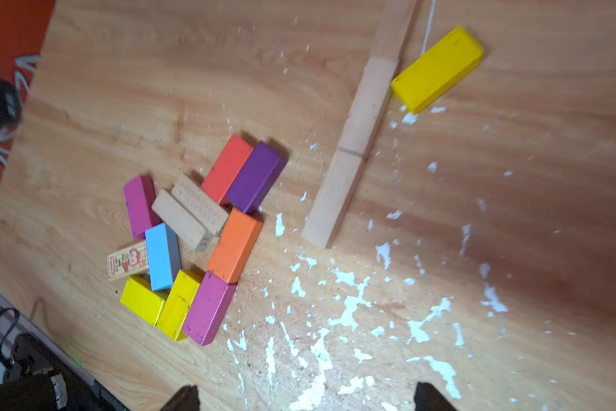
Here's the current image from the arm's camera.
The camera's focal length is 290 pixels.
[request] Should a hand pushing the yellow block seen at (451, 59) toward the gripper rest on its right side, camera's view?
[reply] yes
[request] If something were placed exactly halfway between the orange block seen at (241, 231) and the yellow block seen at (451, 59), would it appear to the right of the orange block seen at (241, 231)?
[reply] yes
